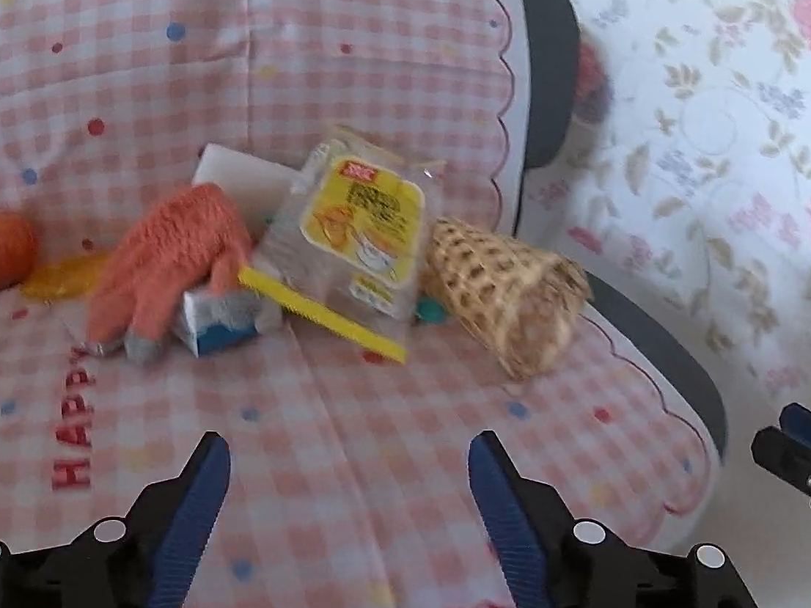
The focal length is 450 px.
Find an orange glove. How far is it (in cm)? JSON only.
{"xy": [174, 268], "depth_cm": 25.1}
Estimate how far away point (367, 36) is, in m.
0.349
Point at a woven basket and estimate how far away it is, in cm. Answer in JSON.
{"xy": [512, 294], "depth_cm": 26.6}
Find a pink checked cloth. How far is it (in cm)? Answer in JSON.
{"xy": [343, 488], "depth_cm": 20.8}
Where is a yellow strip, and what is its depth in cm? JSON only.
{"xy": [321, 320], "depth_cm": 26.3}
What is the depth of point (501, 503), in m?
0.089
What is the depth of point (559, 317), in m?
0.322
